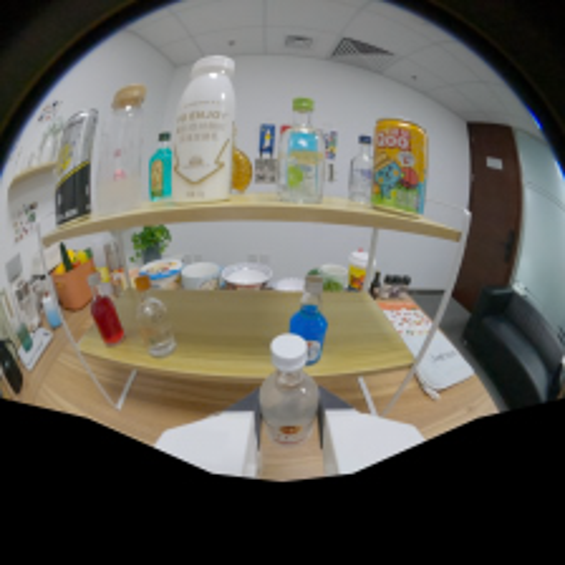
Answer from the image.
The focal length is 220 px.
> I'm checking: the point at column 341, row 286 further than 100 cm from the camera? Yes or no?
No.
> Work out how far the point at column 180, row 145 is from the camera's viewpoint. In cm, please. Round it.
13
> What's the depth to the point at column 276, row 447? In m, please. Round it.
0.27
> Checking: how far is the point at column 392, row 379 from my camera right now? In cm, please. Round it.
39
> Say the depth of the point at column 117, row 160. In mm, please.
128
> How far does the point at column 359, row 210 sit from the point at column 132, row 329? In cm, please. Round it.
32
